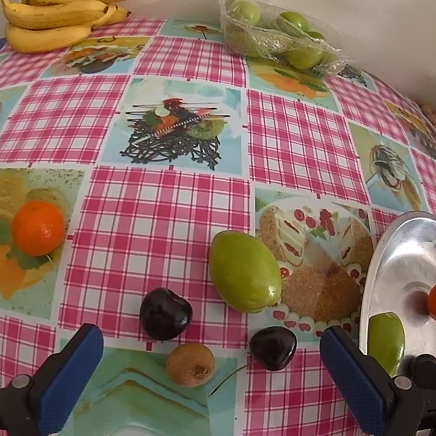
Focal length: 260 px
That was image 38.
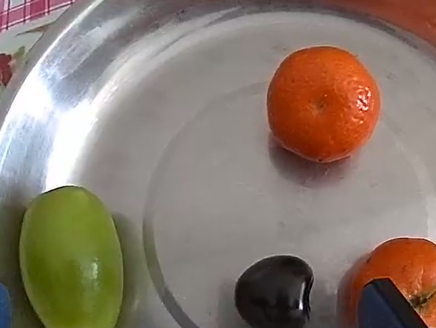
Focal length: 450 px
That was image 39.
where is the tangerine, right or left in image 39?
right

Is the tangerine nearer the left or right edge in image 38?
left

